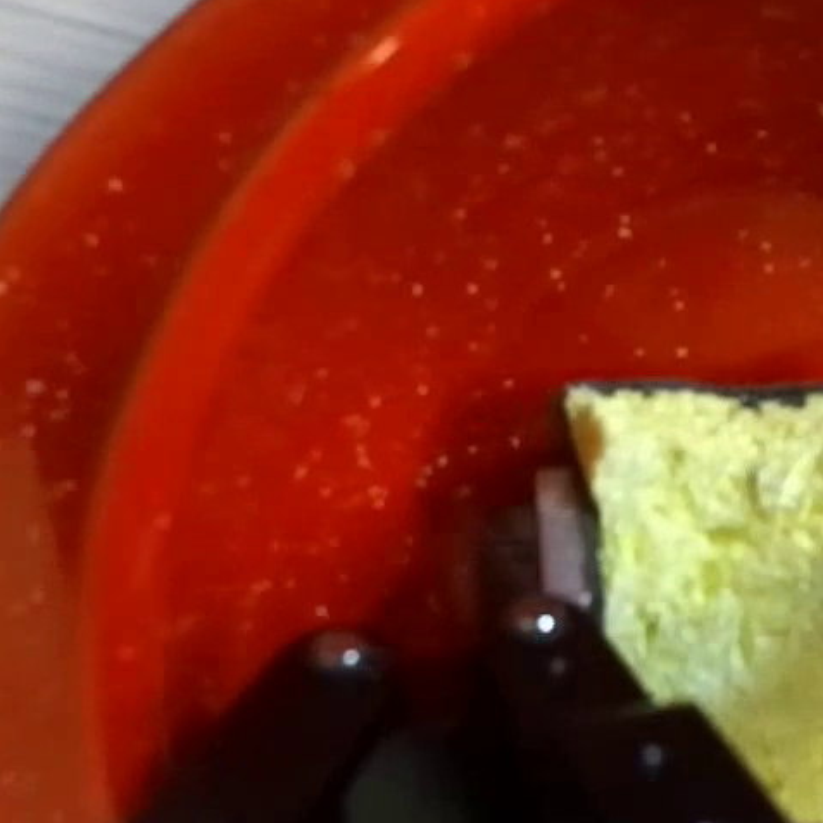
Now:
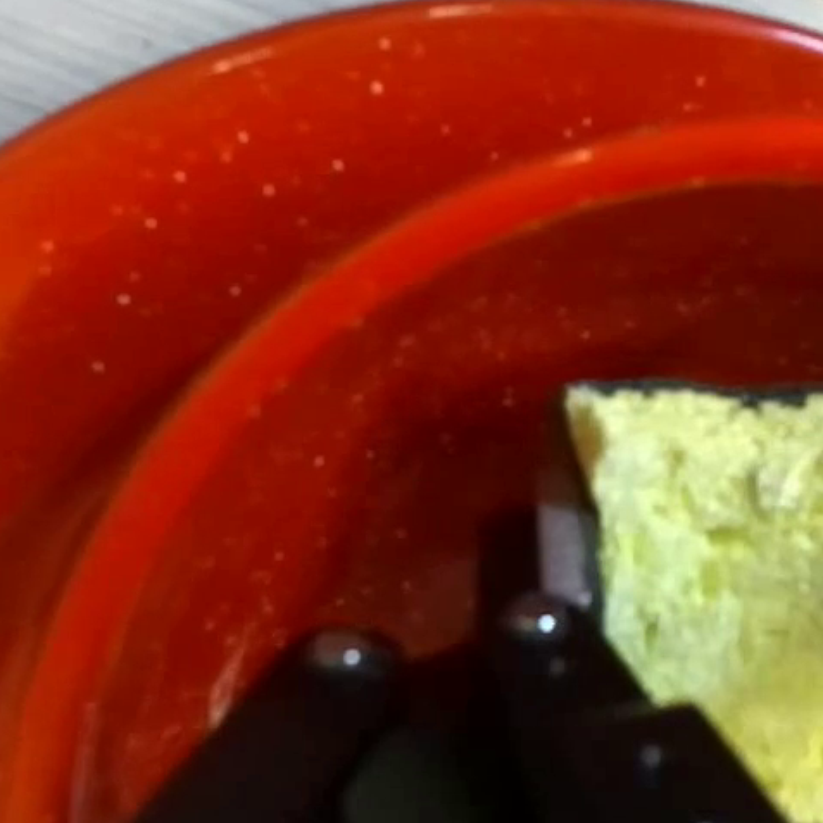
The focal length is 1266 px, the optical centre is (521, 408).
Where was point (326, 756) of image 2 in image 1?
on the gripper
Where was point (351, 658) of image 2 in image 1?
on the gripper
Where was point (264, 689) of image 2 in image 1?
on the gripper
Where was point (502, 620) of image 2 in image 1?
on the gripper
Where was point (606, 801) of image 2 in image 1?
on the gripper
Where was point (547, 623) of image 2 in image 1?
on the gripper
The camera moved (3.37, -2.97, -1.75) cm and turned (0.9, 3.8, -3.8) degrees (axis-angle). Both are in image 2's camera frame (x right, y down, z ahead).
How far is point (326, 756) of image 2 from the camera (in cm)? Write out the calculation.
Match in image 1: it moves with the camera, so can't triangulate
Depth ~ 10.6 cm
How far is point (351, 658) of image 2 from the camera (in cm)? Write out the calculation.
Match in image 1: it moves with the camera, so can't triangulate
Depth ~ 11.7 cm
